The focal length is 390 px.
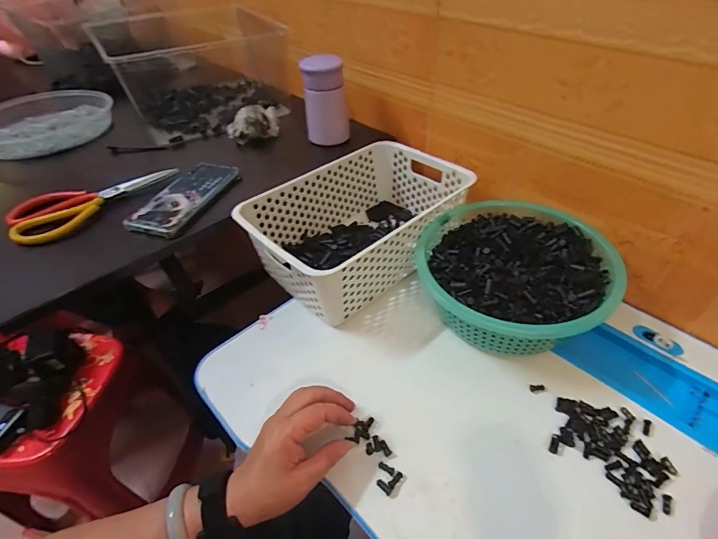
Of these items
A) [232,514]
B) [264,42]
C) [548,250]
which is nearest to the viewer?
[232,514]

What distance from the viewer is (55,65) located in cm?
119.5

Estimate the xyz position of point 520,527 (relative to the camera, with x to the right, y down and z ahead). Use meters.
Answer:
(0.148, 0.234, 0.333)

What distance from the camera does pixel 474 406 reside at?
16.69 inches

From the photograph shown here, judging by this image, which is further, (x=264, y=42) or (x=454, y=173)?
(x=264, y=42)

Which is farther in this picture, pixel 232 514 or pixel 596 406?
pixel 596 406

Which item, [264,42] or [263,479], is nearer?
[263,479]

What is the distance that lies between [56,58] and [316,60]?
982 millimetres

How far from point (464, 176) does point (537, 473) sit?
40.5 centimetres

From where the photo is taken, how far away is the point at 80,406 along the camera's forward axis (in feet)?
2.388

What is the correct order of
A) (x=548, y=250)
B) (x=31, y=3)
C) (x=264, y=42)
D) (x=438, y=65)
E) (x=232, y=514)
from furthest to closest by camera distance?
(x=31, y=3), (x=264, y=42), (x=438, y=65), (x=548, y=250), (x=232, y=514)

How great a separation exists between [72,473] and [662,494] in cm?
92.8

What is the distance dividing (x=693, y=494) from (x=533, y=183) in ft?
1.314

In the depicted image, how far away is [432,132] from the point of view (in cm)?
67.1

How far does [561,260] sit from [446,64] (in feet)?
1.102

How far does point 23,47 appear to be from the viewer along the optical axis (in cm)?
119.9

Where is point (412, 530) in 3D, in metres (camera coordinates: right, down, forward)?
(0.050, 0.238, 0.341)

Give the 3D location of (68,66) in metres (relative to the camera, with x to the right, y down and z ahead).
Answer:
(-0.813, -0.567, 1.162)

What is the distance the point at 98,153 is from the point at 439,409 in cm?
73.9

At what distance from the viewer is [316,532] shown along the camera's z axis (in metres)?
0.477

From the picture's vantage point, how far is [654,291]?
19.06 inches

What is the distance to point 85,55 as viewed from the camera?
1.103 m

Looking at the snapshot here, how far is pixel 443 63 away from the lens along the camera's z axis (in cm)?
58.3
